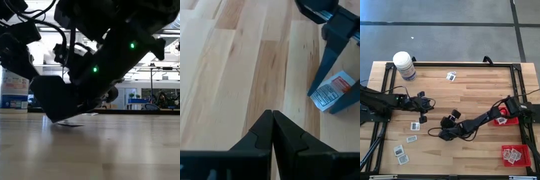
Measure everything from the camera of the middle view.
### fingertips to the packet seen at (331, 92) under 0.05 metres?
No.

